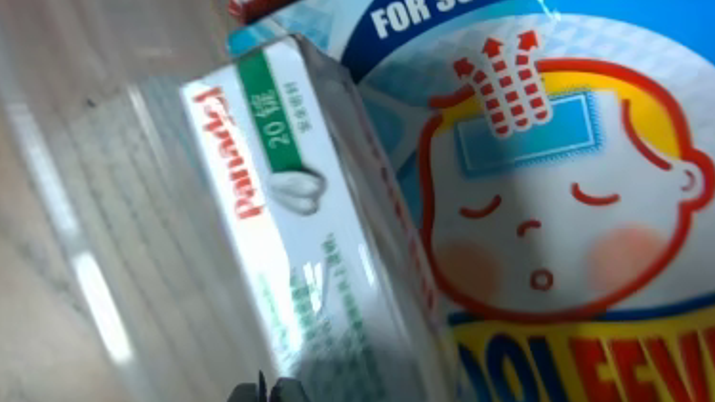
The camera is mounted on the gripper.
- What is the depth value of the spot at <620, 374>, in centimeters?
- Maybe 14.5 cm.
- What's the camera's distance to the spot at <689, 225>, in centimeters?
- Looks like 14.1 cm.
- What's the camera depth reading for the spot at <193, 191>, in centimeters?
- The depth is 18.6 cm.
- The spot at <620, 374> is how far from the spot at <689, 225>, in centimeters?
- Roughly 3.5 cm in a straight line.
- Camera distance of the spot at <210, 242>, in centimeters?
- About 18.8 cm.
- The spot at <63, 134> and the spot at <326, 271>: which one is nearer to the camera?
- The spot at <326, 271>, I think.
